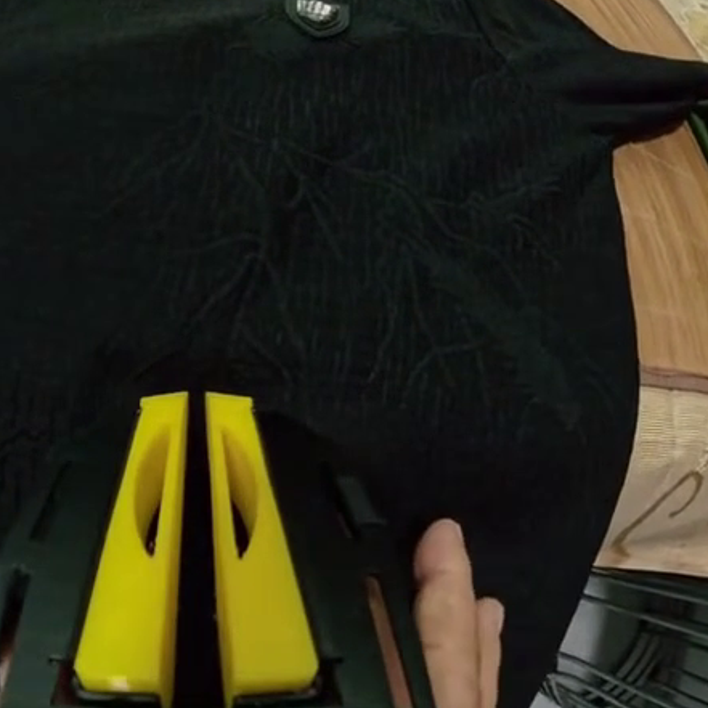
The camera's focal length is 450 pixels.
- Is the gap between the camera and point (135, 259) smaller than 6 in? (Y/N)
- N
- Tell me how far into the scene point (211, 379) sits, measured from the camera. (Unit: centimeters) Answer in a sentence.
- The z-distance from the camera to point (211, 379) is 21.9 cm.
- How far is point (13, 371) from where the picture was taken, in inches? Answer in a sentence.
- The depth of point (13, 371) is 7.5 in.
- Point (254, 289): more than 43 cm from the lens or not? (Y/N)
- N
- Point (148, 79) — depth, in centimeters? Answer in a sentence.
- The camera sees point (148, 79) at a depth of 25.0 cm.
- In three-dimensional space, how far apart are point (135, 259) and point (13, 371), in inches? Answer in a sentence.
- Taking depth into account, point (135, 259) and point (13, 371) are 3.6 in apart.
